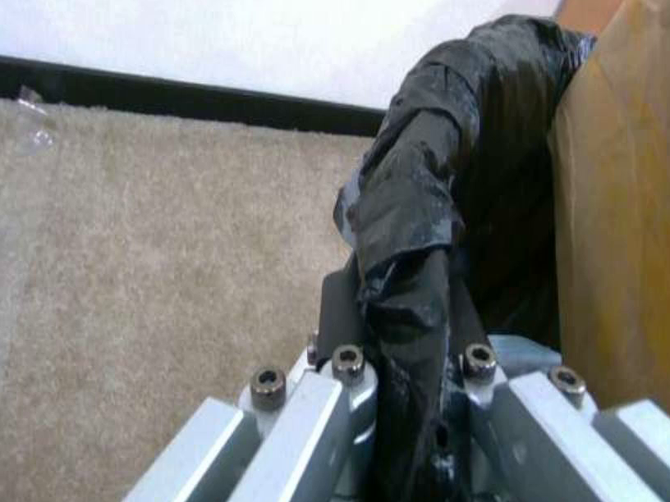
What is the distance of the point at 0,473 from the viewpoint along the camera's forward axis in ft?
1.205

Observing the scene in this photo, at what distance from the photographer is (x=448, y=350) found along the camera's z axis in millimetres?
94

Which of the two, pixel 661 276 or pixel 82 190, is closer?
pixel 661 276

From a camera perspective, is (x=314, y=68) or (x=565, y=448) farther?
(x=314, y=68)

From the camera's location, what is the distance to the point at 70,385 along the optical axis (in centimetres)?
42.2

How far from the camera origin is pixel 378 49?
0.720 metres

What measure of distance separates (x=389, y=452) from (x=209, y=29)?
638 millimetres

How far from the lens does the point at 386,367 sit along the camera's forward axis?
0.097 meters

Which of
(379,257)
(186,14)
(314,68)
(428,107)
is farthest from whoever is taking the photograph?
(314,68)

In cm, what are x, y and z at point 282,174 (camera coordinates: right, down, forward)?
(-8.7, -9.8, 68.9)

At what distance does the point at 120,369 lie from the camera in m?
0.444

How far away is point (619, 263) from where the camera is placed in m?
0.121

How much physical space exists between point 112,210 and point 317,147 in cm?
35.2

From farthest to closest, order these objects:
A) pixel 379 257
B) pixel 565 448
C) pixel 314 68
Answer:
pixel 314 68
pixel 379 257
pixel 565 448

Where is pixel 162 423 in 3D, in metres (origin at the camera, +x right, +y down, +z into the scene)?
(-0.181, 0.137, 0.427)

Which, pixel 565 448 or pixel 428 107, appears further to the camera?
pixel 428 107

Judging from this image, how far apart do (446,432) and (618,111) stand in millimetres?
97

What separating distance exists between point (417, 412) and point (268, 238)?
1.740ft

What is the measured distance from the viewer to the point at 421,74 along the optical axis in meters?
0.136

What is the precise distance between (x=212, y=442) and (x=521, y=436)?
0.059 metres

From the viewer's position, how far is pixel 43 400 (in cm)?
40.7

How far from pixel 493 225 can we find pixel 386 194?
74 mm

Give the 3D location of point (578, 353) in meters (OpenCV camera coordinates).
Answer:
(0.086, 0.027, 0.136)
